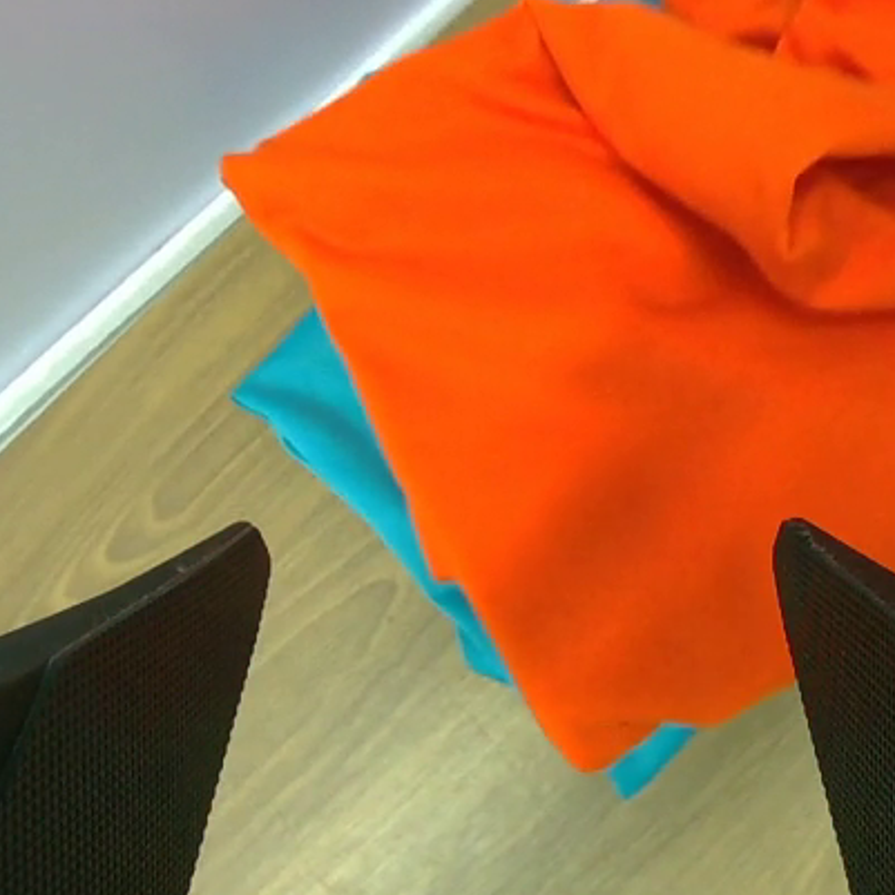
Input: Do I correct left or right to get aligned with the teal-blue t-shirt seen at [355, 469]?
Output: Left.
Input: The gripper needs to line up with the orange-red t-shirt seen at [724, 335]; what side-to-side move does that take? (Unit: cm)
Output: Right: 5.4 cm.
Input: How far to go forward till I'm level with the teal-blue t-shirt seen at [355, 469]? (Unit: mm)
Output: 82 mm.
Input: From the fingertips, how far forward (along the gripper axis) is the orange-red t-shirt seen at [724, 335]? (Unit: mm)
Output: 91 mm.
